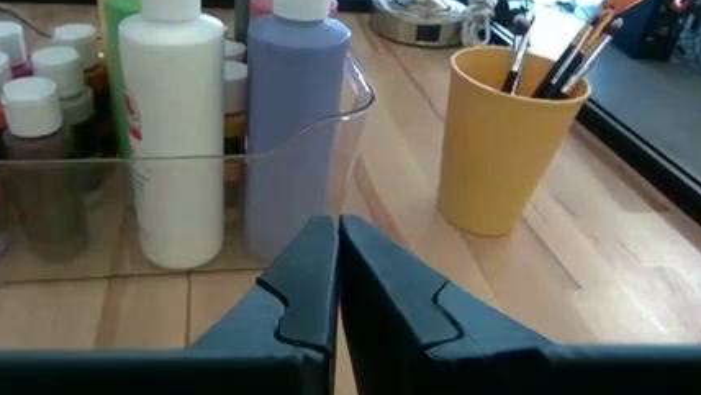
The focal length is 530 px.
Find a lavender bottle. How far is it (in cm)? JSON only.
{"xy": [297, 40], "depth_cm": 24.2}
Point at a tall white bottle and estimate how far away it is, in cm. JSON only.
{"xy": [171, 38], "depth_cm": 22.9}
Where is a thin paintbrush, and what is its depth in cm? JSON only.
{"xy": [523, 43], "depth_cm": 34.3}
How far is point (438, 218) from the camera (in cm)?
36.4
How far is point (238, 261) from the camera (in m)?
0.31
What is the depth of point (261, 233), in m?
0.29
